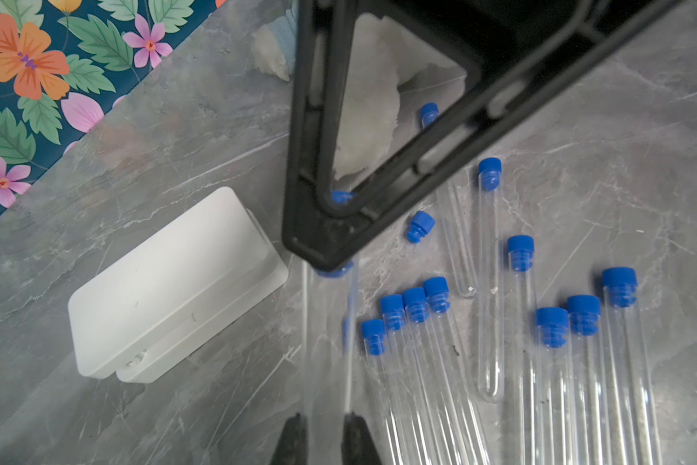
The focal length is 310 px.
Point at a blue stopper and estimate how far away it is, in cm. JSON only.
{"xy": [521, 245], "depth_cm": 20.4}
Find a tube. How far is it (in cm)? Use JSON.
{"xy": [490, 332], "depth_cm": 20.0}
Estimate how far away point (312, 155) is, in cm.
7.6
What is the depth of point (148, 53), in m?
0.414
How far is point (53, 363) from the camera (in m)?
0.266
